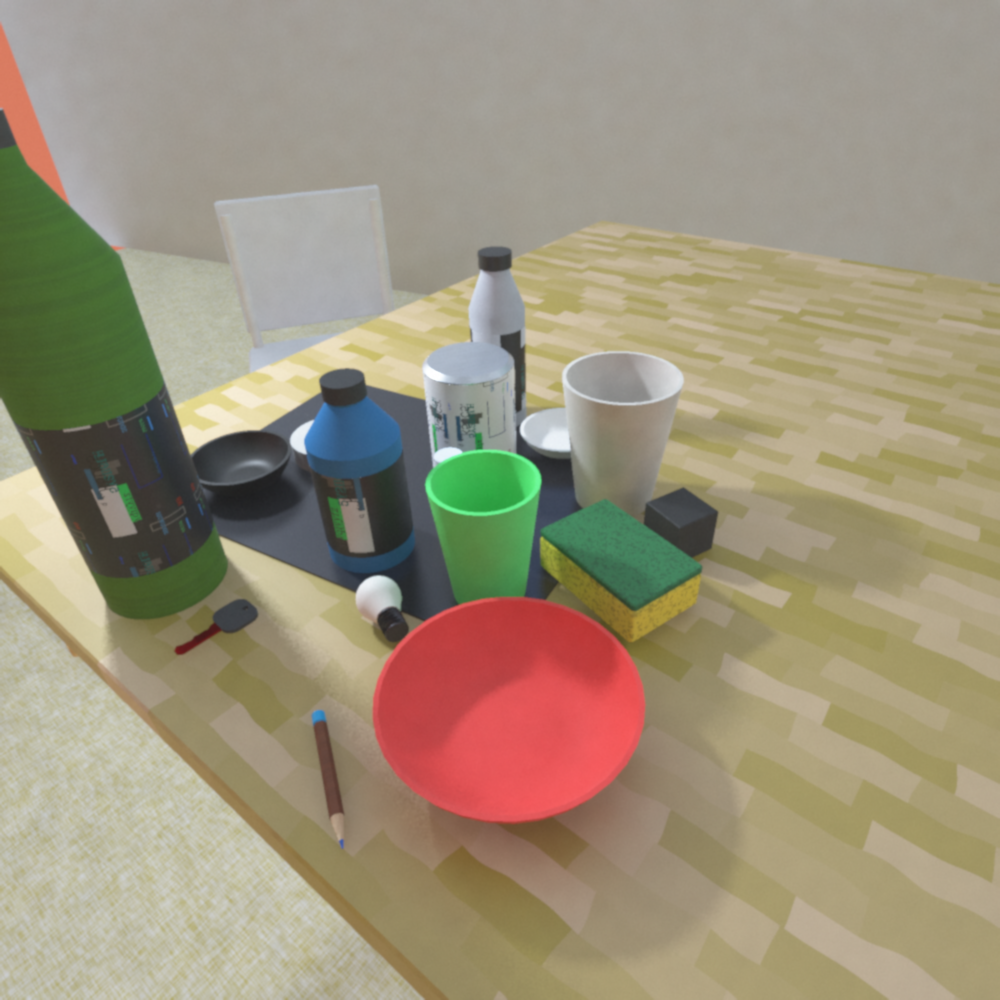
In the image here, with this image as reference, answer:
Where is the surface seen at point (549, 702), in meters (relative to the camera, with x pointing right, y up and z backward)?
(0.030, -0.122, -0.418)

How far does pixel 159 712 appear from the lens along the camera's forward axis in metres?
0.427

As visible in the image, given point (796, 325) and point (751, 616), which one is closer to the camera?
point (751, 616)

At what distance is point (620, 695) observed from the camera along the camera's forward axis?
394mm

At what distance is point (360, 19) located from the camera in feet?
9.789

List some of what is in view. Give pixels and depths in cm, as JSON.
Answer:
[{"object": "key", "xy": [224, 623], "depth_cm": 48.1}, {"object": "cup", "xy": [619, 431], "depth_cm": 50.2}]

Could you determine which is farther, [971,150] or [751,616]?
[971,150]

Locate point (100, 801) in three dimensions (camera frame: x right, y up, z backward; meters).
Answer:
(-0.785, -0.592, -1.364)

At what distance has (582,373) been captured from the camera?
554 mm

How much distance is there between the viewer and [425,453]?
0.652 metres

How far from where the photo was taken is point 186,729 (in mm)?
416

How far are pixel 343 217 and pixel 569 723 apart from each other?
1.769 metres

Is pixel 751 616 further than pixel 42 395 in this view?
Yes

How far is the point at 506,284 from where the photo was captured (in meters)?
0.611

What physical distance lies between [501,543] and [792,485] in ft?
0.984

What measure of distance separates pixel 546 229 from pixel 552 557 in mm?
2898

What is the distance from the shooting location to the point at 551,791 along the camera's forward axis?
366 mm

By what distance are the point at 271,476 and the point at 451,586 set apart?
0.648 ft
